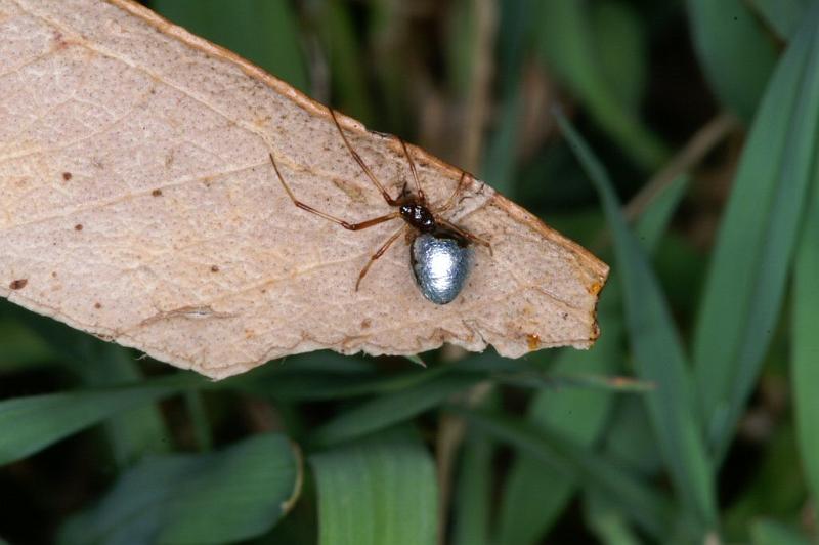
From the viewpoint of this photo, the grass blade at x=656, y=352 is 0.046 metres away.
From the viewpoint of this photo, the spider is 0.038 metres away.
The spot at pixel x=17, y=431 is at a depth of 0.039 metres.
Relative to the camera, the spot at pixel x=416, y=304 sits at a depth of 0.038 metres.
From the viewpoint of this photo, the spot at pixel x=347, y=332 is 0.038 metres away.
